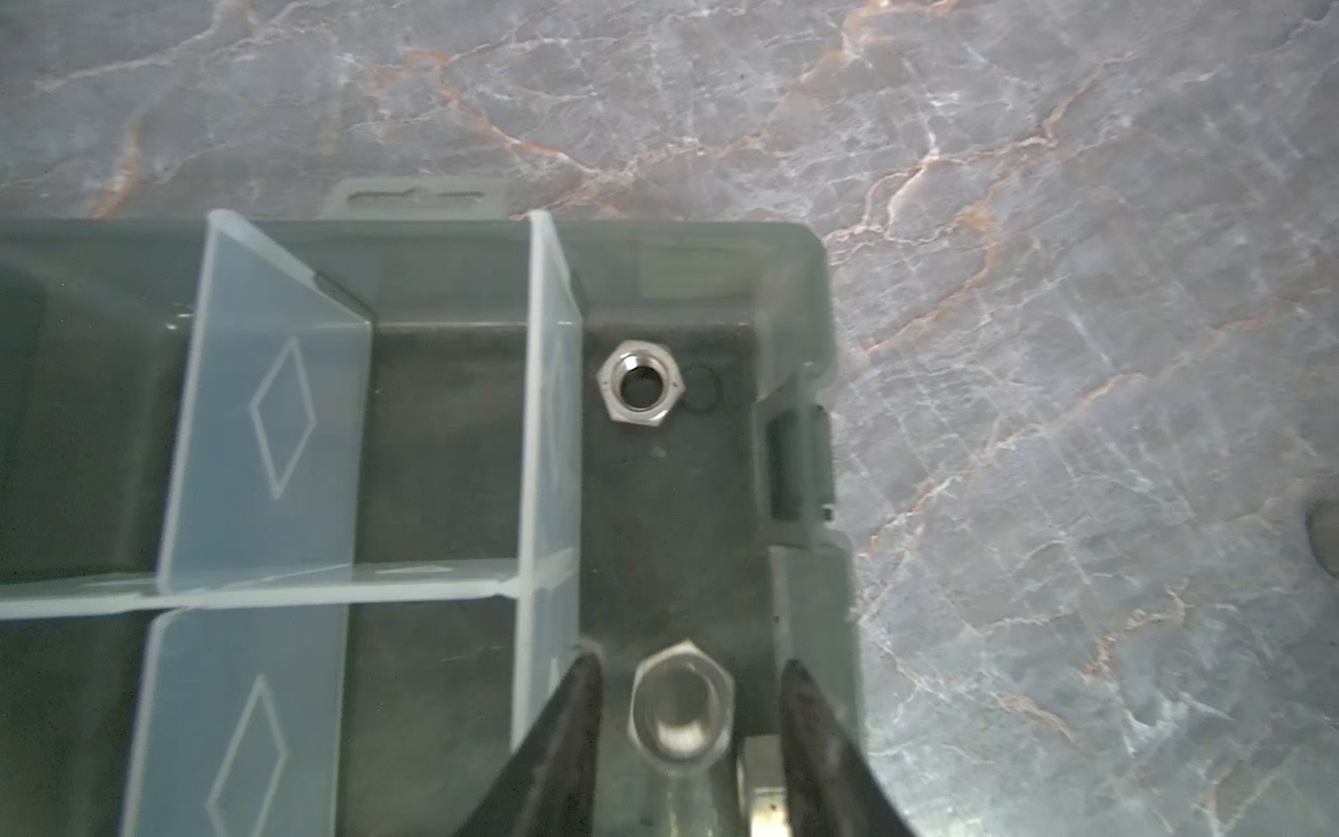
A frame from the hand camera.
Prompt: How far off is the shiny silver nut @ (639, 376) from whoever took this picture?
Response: 0.15 metres

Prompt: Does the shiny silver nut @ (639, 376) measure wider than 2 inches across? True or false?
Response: false

